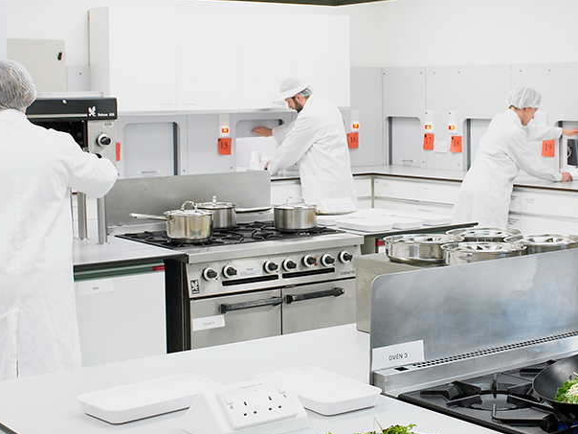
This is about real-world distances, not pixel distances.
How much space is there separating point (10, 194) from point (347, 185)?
11.5 feet

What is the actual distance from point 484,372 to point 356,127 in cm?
624

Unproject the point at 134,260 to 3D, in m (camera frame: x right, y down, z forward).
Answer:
(-0.61, 0.17, 3.83)

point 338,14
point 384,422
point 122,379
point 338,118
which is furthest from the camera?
point 338,14

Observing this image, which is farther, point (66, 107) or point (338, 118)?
point (338, 118)

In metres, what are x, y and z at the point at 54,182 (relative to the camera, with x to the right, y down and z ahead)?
(-0.85, -0.12, 3.55)

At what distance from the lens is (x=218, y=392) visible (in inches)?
70.0

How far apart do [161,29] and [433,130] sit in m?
2.49

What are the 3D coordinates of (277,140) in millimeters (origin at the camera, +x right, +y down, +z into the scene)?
(-87, -626, 7868)

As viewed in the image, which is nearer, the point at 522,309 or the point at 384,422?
the point at 384,422

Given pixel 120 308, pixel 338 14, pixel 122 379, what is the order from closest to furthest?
pixel 122 379 < pixel 120 308 < pixel 338 14

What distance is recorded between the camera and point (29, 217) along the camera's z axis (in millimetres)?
3466

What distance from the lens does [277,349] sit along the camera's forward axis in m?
2.44

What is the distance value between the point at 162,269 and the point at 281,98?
3.26 metres

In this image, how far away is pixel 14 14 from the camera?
668cm

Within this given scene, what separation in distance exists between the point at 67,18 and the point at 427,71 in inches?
116

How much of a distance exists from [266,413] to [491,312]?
0.68 metres

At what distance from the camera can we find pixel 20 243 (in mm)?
3437

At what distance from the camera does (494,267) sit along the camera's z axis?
2187mm

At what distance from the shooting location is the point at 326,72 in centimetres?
754

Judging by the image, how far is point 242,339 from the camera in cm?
418

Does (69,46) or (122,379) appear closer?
(122,379)

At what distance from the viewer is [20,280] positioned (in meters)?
3.42
